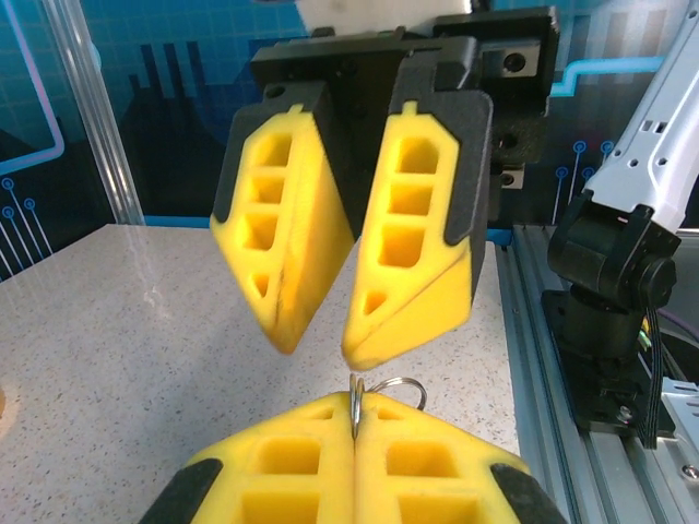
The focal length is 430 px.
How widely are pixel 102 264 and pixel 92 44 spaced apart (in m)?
0.384

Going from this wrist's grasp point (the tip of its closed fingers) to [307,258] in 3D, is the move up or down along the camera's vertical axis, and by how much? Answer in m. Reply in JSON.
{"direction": "up", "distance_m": 0.035}

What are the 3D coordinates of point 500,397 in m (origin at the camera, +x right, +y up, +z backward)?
(0.132, -0.119, -0.369)

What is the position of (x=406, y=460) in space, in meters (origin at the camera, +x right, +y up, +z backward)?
(0.010, -0.034, -0.073)

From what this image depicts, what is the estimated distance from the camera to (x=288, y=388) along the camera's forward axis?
397 millimetres

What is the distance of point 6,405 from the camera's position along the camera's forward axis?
0.398 metres

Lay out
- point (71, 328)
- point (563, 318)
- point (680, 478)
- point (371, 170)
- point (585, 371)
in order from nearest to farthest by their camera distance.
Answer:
1. point (371, 170)
2. point (680, 478)
3. point (585, 371)
4. point (563, 318)
5. point (71, 328)

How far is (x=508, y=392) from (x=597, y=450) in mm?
78

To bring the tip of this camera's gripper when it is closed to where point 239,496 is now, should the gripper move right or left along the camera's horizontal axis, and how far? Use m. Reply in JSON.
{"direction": "left", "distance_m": 0.016}

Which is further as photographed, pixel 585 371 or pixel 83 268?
pixel 83 268

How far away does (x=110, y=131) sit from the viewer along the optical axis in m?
0.774

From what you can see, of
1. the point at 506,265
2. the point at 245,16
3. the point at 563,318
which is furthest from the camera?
the point at 245,16

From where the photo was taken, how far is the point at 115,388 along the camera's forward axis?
0.410 metres

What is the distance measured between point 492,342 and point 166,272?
0.457 metres

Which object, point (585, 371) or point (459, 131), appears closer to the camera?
point (459, 131)

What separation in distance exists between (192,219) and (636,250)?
0.738m

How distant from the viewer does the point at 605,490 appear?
0.288 m

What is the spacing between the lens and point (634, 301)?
1.082 feet

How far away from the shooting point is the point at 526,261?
579 mm

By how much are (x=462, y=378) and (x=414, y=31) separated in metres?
0.327

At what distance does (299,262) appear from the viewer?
4.58 inches

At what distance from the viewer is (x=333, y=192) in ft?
0.450

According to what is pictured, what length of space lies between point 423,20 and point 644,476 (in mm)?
336

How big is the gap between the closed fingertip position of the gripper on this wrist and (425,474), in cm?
2.3

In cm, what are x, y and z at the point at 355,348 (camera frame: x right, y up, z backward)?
(0.1, -2.0, -9.7)

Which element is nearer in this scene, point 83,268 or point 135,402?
point 135,402

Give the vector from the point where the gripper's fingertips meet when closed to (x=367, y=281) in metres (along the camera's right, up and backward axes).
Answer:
(0.003, 0.030, -0.006)
